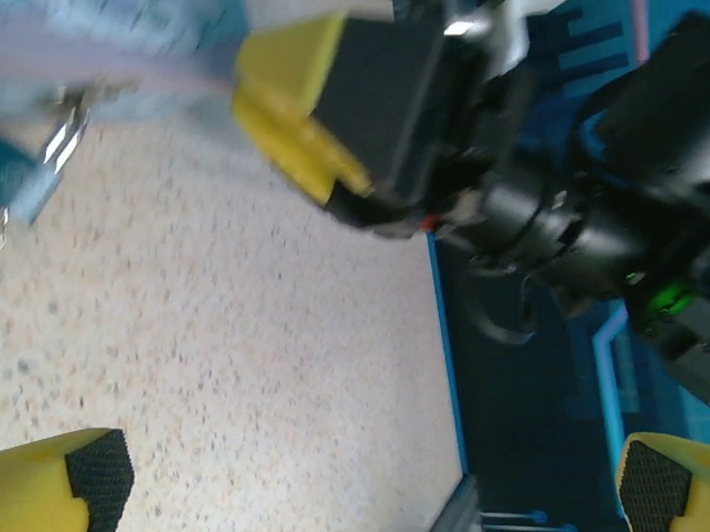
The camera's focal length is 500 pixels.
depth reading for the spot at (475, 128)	6.9 inches.
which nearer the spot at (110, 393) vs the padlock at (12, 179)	The padlock at (12, 179).
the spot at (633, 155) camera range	8.0 inches.
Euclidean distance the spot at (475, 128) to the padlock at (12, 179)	6.6 inches.
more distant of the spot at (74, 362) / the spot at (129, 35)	The spot at (74, 362).
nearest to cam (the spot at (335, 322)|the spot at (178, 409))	The spot at (178, 409).
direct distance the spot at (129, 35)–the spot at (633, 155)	7.8 inches.
